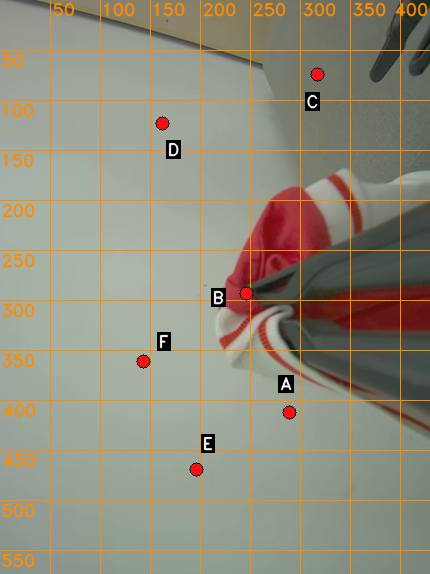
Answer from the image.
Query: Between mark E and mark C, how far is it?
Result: ~92.7 cm
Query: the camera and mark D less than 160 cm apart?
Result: yes
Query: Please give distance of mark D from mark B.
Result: ~105.2 cm
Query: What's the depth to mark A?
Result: ~50.0 cm
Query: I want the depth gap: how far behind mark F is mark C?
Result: ~25.3 cm
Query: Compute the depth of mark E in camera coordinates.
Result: ~41.6 cm
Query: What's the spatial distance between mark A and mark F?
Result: ~27.9 cm
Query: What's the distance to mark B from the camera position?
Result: ~10.1 cm
